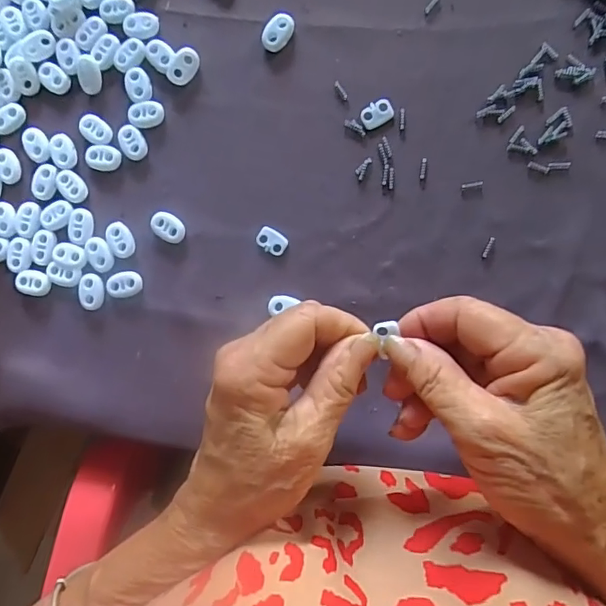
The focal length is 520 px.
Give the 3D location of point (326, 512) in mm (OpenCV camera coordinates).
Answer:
(12, 106, 261)

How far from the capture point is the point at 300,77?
1.024 ft

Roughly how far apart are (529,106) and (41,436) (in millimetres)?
668

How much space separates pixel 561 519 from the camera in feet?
0.62

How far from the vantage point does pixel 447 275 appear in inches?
11.65

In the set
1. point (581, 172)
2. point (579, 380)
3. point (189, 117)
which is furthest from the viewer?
point (189, 117)

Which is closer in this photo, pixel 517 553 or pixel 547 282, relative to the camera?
pixel 517 553

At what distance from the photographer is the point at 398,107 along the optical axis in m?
0.30

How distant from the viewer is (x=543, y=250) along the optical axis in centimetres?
29.2

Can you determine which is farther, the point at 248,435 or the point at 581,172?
the point at 581,172

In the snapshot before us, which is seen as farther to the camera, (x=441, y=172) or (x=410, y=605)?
(x=441, y=172)

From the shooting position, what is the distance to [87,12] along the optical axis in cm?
32.3

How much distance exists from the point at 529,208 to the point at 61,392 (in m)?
0.31

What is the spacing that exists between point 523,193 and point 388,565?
20.9cm

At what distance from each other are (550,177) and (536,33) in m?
0.08

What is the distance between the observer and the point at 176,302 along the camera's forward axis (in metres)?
0.32

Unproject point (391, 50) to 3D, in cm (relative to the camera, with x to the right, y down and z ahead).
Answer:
(5.2, -14.8, 30.1)

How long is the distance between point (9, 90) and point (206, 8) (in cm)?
13.5

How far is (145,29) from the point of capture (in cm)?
31.7

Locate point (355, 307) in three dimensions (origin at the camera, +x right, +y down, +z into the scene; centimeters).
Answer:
(3.1, 0.3, 30.6)

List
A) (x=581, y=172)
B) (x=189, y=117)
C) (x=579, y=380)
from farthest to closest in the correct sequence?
(x=189, y=117) → (x=581, y=172) → (x=579, y=380)

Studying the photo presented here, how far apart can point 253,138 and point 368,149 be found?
7.2cm

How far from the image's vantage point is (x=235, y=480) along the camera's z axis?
0.22 metres
